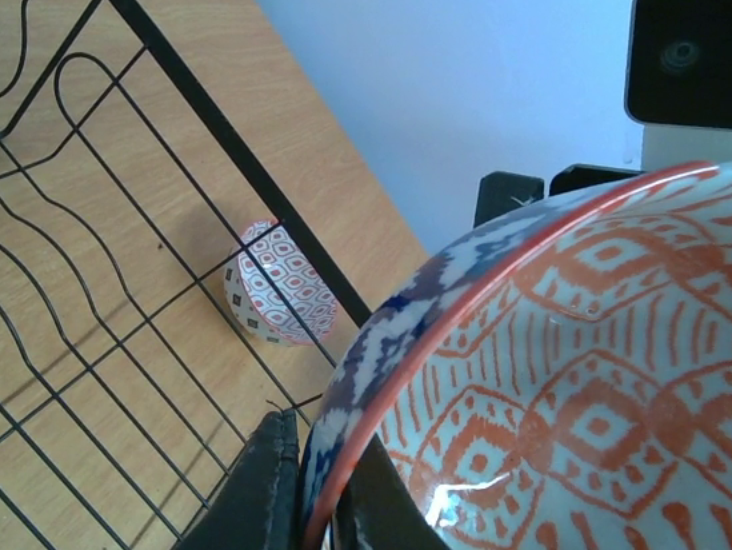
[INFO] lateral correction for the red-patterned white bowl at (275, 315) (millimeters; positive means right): -34
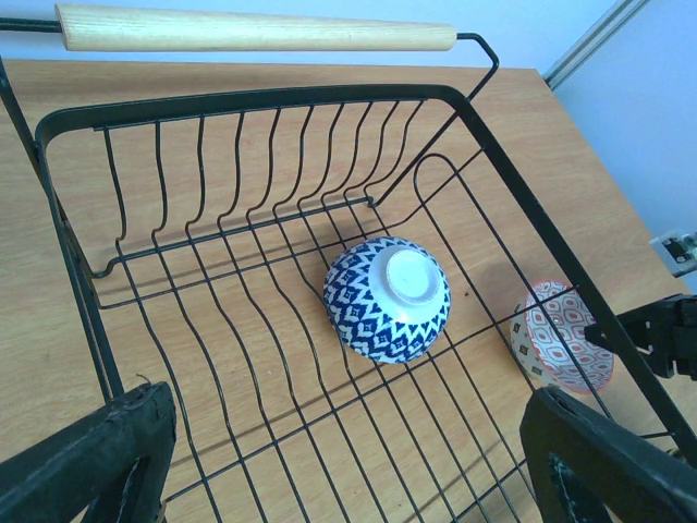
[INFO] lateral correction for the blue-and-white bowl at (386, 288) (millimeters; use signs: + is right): +28
